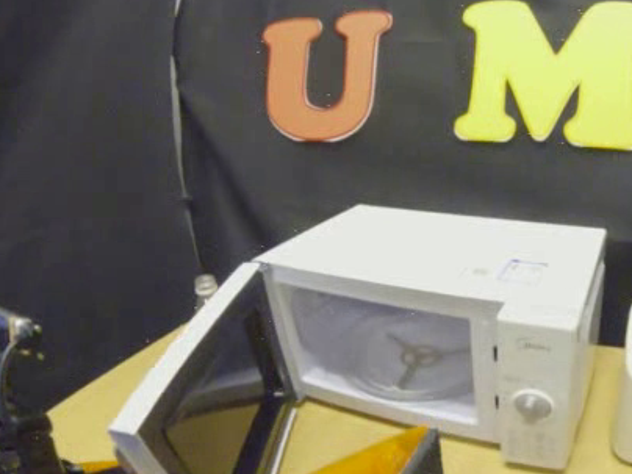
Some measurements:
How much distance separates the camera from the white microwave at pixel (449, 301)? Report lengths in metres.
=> 0.499
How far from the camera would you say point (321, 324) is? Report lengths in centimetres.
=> 73.9
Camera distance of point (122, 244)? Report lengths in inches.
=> 47.1
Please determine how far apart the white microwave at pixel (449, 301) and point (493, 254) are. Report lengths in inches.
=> 5.2
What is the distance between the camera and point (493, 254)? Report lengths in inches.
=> 23.1
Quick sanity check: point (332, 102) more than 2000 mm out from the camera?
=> No.
